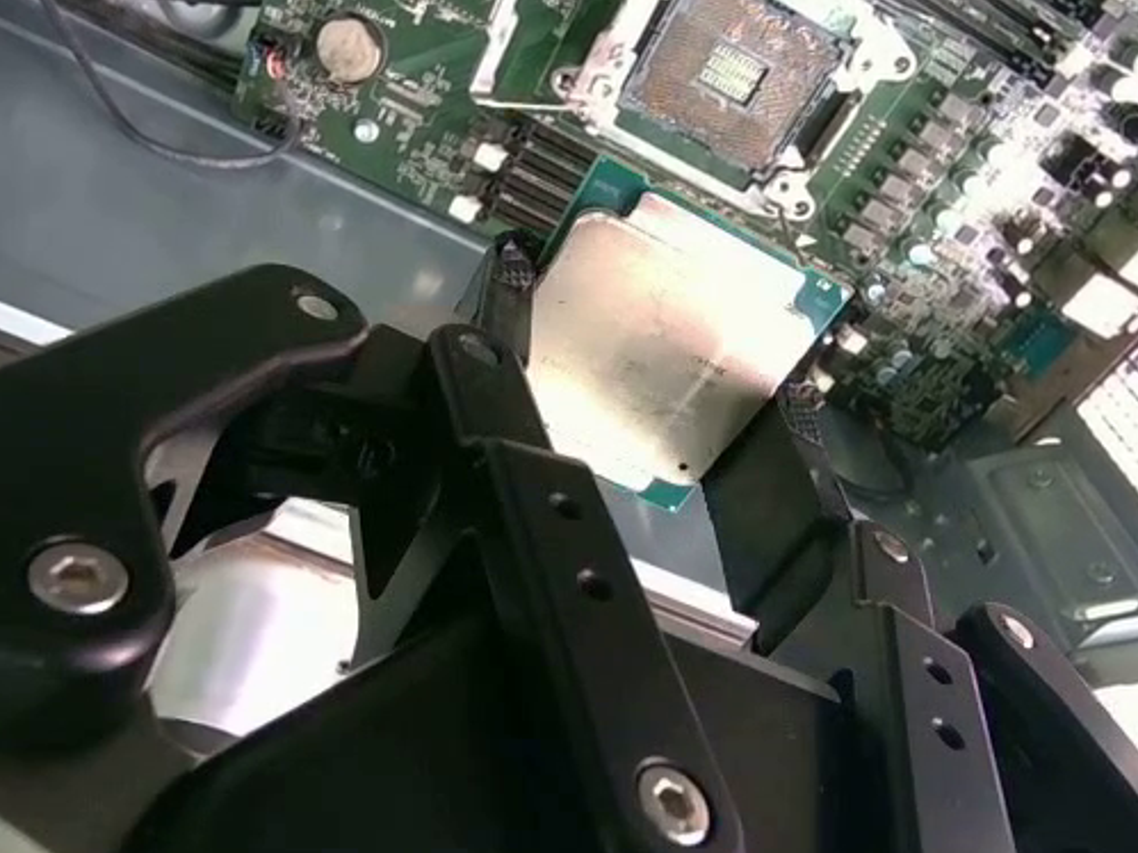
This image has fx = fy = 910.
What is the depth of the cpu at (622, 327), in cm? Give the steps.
Real size ≈ 4.4 cm
Opposite edges: (536, 281), (763, 403)
Apparent size = √((763 - 536)² + (403 - 281)²) = 258 px
Distance from the camera = focal length × real size / apparent size = 910 × 4.4 / 258 = 15.5 cm
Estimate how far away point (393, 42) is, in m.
0.29
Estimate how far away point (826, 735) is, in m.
0.09
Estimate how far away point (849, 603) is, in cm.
11.1
